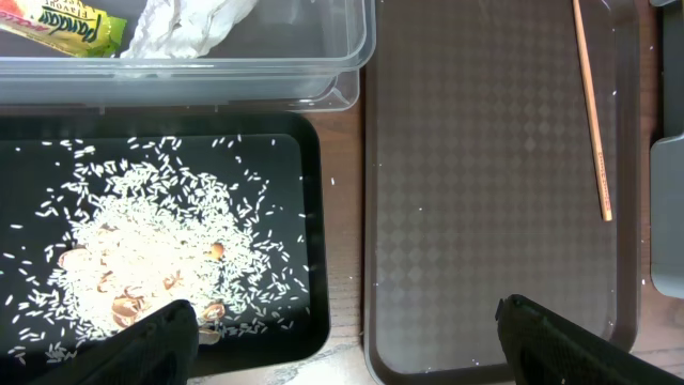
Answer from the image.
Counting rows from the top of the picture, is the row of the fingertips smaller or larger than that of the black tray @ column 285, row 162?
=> larger
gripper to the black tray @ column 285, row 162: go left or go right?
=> left
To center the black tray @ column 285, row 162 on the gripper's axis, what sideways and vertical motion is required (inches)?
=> left 1.9 in / down 1.3 in
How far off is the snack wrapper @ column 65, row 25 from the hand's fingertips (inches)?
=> ~11.4 in
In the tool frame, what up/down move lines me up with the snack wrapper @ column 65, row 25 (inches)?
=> up 2.8 in
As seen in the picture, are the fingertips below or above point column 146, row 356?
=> above
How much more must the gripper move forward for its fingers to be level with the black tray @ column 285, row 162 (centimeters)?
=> ~20.6 cm
